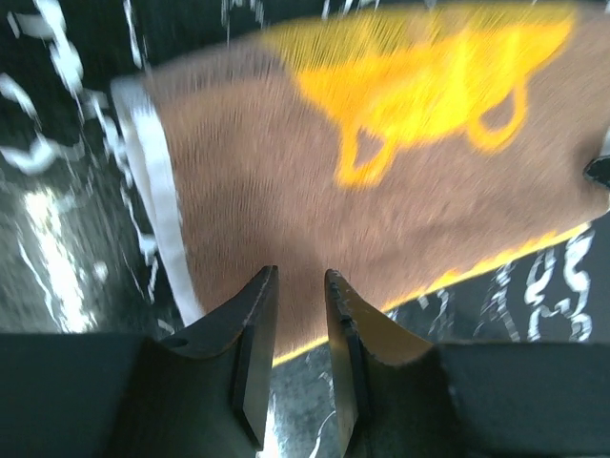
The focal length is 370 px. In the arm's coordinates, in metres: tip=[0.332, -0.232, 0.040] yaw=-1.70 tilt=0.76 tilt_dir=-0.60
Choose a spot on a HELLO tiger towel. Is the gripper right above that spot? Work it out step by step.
HELLO tiger towel: at (401, 148)
Spot straight below the gripper: (288, 270)
Error right in the image ~ 0.054 m
Error up in the image ~ 0.052 m
Image right, in the arm's axes = (cos(yaw), sin(yaw)) = (cos(-1.70), sin(-1.70)) = (-0.129, -0.992)
Image up, in the arm's axes = (-sin(yaw), cos(yaw)) = (0.992, -0.129)
Move = error right * image right + error up * image up = 0.054 * (-0.129, -0.992) + 0.052 * (0.992, -0.129) = (0.045, -0.060) m
Goal = tip + move = (0.332, -0.232) + (0.045, -0.060) = (0.377, -0.292) m
Distance to move = sqrt(0.045**2 + (-0.060)**2) = 0.075 m
Lined up (within 0.02 m)? 0.075 >= 0.02, so no
